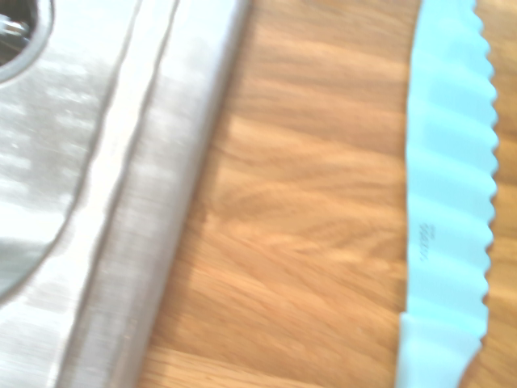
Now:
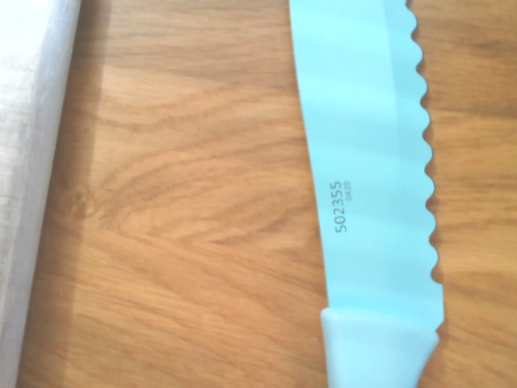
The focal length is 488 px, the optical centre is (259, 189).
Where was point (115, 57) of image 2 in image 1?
[243, 111]
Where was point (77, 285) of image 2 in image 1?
[194, 269]
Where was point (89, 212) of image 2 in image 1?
[208, 218]
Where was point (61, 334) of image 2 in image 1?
[180, 302]
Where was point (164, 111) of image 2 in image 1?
[271, 152]
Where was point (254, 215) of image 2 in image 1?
[326, 236]
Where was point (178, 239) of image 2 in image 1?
[269, 246]
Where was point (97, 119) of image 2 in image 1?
[223, 153]
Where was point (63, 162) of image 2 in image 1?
[195, 179]
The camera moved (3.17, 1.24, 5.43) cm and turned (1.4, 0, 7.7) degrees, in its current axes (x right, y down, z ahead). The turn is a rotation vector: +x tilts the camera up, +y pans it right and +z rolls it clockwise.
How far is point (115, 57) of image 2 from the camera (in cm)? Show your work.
Match in image 1: (243, 111)
Lens distortion: small
With the camera's turn undone = (243, 111) rotated by (-1.4, 0, -7.7) degrees = (234, 126)
Disparity in x = 234 − 115 = 119 px
Pixels from centre = 234 − 259 = -25 px
Depth = (focal length × move right − pixels from centre × move ahead) / disparity = (488 × 3.17 − (-25) × 5.43) / 119 = (1546.96 − (-135.75)) / 119 = 1682.71 / 119 = 14.1 cm
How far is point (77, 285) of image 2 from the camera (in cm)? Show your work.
Match in image 1: (194, 269)
Lens distortion: small
With the camera's turn undone = (194, 269) rotated by (-1.4, 0, -7.7) degrees = (206, 289)
Disparity in x = 206 − 77 = 129 px
Pixels from centre = 206 − 259 = -53 px
Depth = (focal length × move right − pixels from centre × move ahead) / disparity = (488 × 3.17 − (-53) × 5.43) / 129 = (1546.96 − (-287.79)) / 129 = 1834.75 / 129 = 14.2 cm
